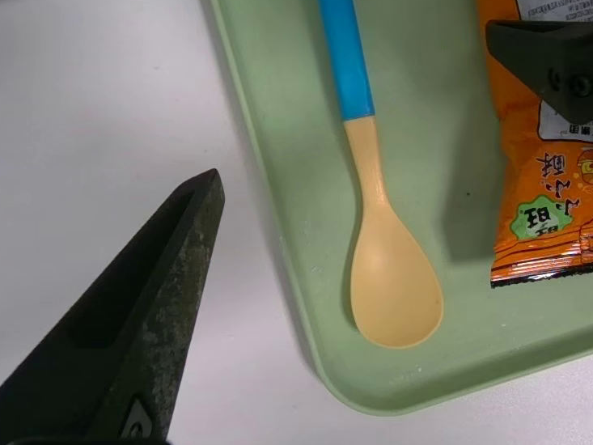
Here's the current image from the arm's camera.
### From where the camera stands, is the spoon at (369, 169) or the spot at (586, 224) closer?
The spot at (586, 224)

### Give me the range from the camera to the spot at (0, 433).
About 6.9 centimeters

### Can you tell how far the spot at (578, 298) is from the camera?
About 23.7 centimeters

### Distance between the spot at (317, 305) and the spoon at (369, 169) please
About 6.7 centimeters

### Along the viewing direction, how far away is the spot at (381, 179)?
About 23.1 centimeters

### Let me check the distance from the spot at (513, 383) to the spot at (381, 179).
About 12.0 centimeters

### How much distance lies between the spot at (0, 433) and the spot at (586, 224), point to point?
About 19.3 centimeters

